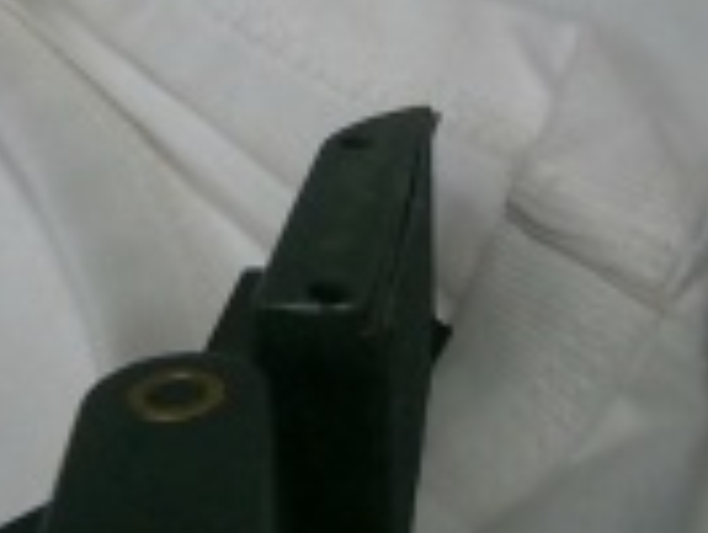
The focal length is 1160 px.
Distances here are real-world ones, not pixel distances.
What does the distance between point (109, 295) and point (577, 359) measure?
4.1 centimetres

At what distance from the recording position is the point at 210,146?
112mm

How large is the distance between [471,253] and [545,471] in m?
0.019

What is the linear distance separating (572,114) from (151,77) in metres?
0.042

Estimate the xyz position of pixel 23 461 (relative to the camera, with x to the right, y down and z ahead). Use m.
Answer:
(-0.027, 0.016, 0.104)

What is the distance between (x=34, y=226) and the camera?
114 millimetres

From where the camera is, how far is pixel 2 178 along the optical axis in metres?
0.118

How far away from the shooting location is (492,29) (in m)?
0.112

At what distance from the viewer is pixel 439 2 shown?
0.114 metres

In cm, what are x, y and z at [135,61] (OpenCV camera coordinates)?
(-2.2, -2.1, 11.9)

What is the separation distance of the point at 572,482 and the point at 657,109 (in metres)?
0.037

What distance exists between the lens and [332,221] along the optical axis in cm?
8.3

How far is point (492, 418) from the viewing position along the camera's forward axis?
9.5 cm

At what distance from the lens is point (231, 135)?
11.1cm

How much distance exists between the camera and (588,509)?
92 millimetres

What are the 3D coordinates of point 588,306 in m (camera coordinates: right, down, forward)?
(0.020, 0.003, 0.096)

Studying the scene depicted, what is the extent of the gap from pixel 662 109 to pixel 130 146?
0.170 ft
